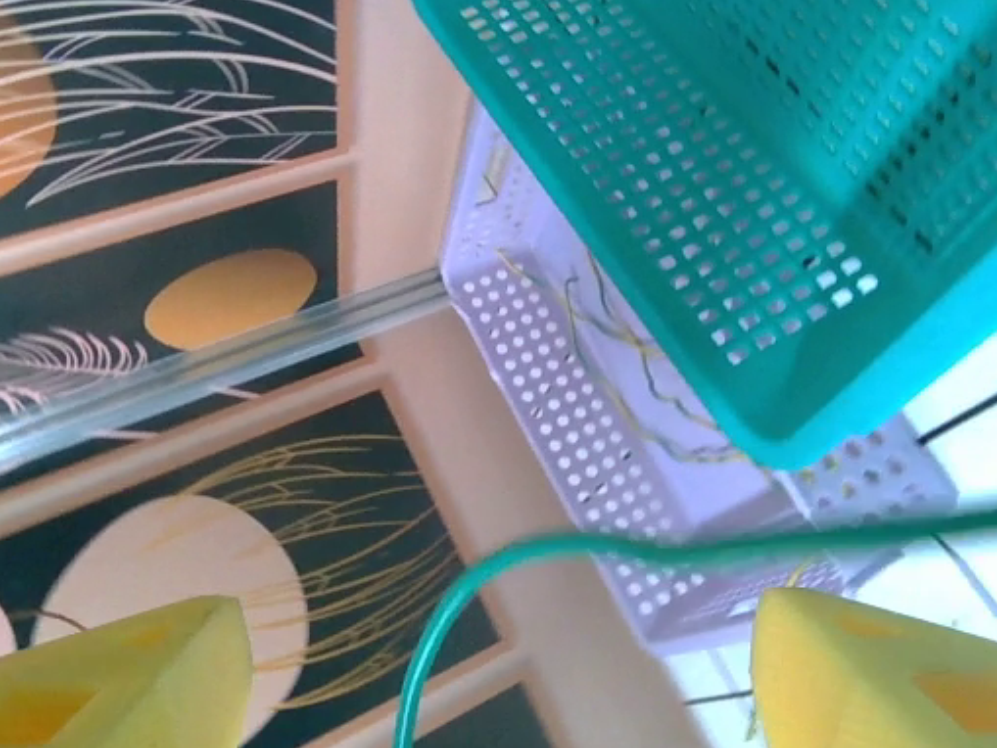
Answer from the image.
Q: Please find the distance between the teal basket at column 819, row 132 and the gripper's fingertips. [m] Roughly is fine.
A: 0.32 m
